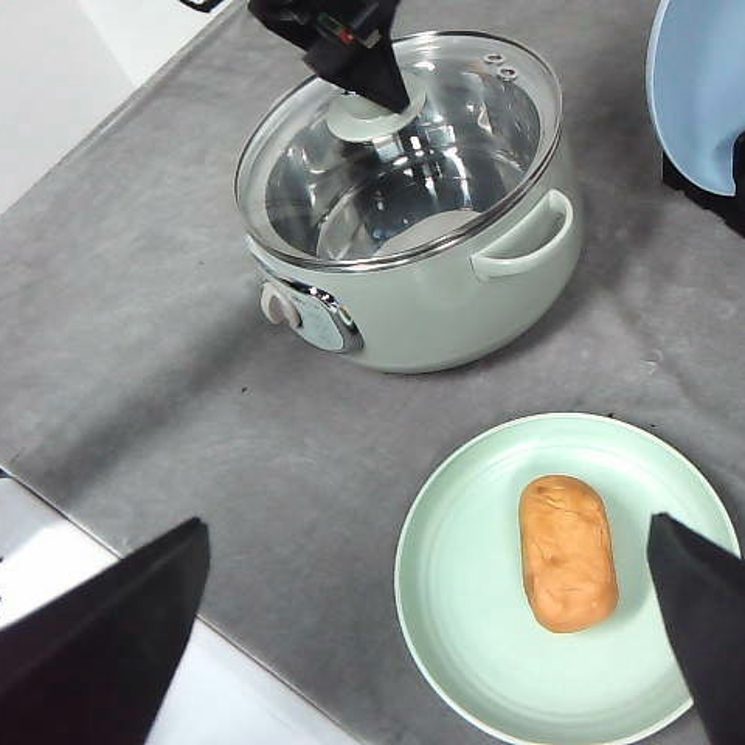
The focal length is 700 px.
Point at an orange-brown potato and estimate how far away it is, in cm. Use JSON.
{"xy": [565, 551], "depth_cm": 39.0}
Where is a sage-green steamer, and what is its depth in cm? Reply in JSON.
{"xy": [432, 311], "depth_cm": 45.5}
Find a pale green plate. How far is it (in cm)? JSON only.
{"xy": [464, 623], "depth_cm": 42.3}
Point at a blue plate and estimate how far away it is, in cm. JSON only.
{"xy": [741, 79], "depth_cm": 51.3}
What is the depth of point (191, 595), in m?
0.12
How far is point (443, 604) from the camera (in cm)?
43.1
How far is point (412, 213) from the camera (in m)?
0.59
